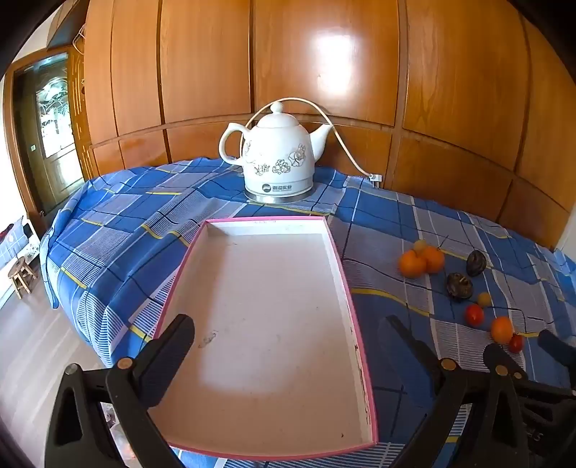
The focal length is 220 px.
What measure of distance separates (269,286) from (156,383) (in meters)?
0.201

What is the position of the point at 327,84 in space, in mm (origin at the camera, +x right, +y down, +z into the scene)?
(100, -402, 417)

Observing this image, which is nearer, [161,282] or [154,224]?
[161,282]

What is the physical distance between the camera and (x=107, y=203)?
0.490 metres

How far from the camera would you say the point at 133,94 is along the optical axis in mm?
561

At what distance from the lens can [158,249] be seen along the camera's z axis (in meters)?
0.286

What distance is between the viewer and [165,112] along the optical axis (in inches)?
23.18

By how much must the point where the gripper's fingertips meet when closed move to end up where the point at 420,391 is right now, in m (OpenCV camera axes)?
(0.048, 0.015, -0.075)

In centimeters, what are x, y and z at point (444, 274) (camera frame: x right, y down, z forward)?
(24.7, 3.7, 27.9)

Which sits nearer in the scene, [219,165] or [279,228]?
[279,228]

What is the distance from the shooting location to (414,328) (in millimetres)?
206

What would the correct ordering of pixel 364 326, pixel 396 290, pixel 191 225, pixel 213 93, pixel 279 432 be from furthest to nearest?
pixel 213 93 > pixel 191 225 > pixel 396 290 > pixel 364 326 > pixel 279 432

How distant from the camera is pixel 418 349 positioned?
0.068 m

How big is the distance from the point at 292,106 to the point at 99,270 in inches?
22.16

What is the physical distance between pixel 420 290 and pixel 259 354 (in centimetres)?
21.9

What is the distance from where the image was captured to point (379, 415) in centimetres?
14.0

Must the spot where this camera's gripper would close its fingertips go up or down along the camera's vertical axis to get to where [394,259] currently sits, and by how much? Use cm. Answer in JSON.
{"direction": "up", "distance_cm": 2.3}

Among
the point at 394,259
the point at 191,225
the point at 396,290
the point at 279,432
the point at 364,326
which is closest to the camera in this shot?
the point at 279,432

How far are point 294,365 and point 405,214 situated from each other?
14.94 inches

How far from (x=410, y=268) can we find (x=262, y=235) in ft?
0.721

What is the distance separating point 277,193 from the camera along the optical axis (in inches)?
16.45

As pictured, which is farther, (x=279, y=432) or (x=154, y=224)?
(x=154, y=224)

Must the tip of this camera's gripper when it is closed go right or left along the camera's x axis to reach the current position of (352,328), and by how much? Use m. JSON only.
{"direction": "right", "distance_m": 0.061}

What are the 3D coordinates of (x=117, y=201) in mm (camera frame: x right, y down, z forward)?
(-488, -143, 493)

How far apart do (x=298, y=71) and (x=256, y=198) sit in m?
0.351

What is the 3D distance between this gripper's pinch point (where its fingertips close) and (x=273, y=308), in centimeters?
10.8

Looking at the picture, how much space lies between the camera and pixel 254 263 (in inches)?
11.41
